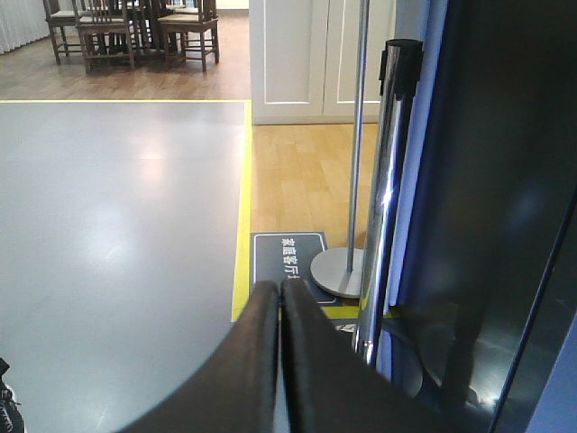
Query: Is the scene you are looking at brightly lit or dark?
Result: Brightly lit
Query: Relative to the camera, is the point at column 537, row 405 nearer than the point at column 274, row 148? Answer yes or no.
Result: Yes.
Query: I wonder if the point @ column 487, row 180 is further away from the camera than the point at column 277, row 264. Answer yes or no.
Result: No.
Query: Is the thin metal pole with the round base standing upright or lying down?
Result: The pole is standing upright.
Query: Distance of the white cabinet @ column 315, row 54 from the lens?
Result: Approximately 2.83 metres.
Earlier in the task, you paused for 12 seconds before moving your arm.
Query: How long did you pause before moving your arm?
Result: 12 seconds
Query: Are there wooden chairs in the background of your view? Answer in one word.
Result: Yes
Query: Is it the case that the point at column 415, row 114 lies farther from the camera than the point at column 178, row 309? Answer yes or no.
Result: No.
